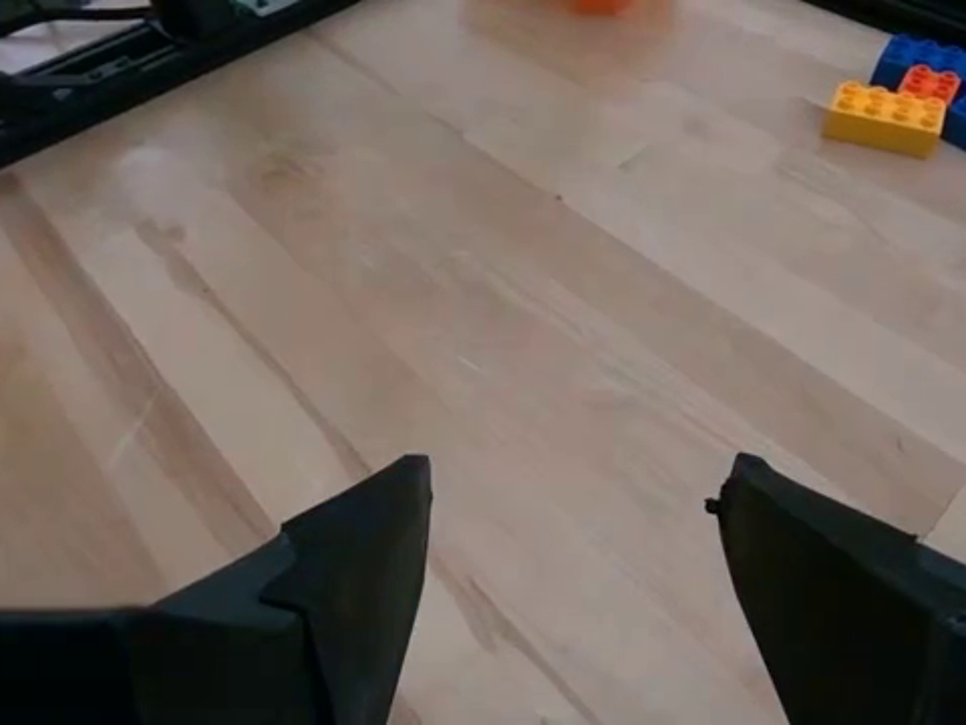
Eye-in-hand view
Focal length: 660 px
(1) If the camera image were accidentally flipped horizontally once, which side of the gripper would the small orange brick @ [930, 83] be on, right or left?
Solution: Left
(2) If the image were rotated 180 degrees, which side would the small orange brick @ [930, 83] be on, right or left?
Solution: Left
